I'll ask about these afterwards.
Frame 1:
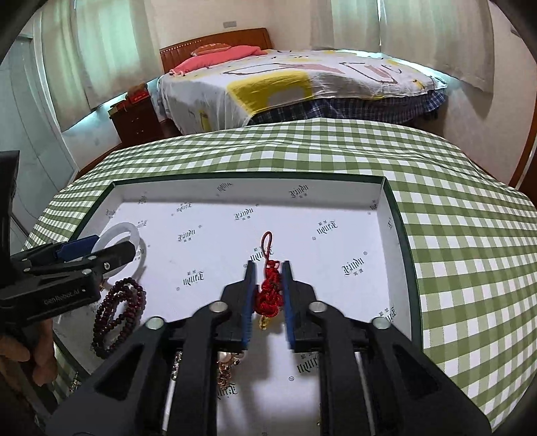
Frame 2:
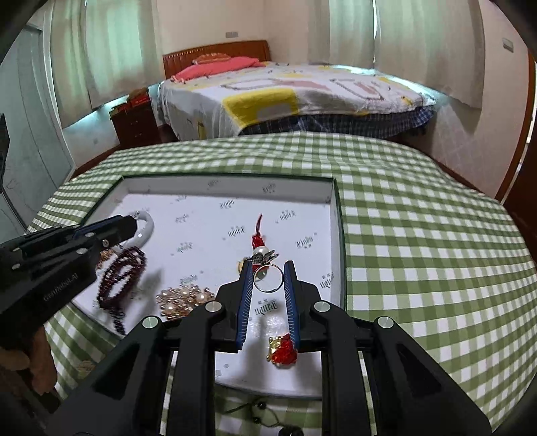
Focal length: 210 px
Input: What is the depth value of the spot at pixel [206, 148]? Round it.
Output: 41 centimetres
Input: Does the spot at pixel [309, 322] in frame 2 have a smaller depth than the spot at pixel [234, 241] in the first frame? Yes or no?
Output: yes
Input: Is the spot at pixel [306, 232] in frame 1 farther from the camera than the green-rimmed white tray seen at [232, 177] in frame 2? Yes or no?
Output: no
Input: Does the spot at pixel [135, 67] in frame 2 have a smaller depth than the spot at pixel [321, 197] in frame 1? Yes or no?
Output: no
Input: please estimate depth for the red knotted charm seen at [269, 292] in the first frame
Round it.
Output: 11 centimetres
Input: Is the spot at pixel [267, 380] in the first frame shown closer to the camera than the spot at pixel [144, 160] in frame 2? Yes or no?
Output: yes
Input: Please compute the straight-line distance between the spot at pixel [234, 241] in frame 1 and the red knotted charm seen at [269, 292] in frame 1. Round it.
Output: 7 centimetres
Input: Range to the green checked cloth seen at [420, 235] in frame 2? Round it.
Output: 20 centimetres
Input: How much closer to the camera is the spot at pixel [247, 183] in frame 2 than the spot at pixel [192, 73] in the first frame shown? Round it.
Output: 98 centimetres
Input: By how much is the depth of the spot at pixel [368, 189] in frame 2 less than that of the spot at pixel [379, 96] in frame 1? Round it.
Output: 32 centimetres
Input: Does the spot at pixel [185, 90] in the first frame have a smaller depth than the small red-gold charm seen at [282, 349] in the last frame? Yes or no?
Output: no
